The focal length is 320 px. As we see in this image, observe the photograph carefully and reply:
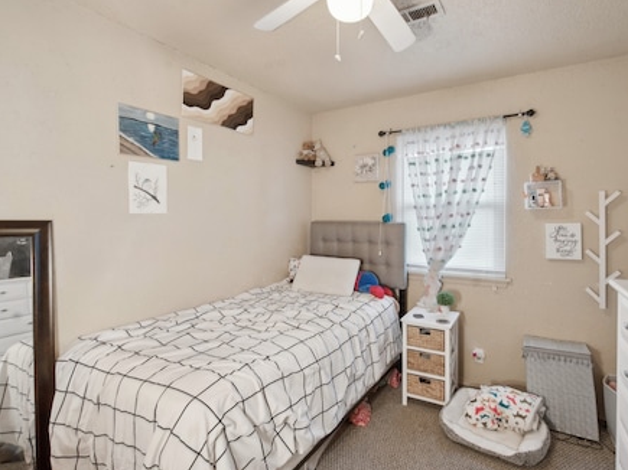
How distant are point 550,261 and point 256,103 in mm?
2729

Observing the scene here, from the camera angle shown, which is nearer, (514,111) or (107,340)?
(107,340)

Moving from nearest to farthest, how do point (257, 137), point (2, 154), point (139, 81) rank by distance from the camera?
point (2, 154) → point (139, 81) → point (257, 137)

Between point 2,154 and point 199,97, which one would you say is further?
point 199,97

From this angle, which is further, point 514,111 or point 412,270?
point 412,270

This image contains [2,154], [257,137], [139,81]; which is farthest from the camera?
[257,137]

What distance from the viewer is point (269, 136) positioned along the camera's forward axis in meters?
2.97

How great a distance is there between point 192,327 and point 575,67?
317 cm

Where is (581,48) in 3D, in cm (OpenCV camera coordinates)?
(178, -125, 185)

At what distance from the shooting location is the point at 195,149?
241cm

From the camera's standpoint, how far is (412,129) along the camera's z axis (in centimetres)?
278

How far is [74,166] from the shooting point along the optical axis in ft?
6.16

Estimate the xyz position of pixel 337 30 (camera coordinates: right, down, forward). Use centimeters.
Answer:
(16, -122, 185)

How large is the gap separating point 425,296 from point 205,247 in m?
1.86

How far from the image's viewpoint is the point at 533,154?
225 centimetres

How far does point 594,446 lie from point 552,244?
51.0 inches

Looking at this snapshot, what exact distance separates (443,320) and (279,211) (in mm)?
1751

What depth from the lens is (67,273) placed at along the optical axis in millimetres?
1866

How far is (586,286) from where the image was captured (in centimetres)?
210

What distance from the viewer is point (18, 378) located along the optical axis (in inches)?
69.0

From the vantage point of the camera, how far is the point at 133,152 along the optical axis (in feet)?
6.89

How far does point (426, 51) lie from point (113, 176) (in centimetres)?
212

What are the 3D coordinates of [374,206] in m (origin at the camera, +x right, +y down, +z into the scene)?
(0.63, -0.28, 3.06)
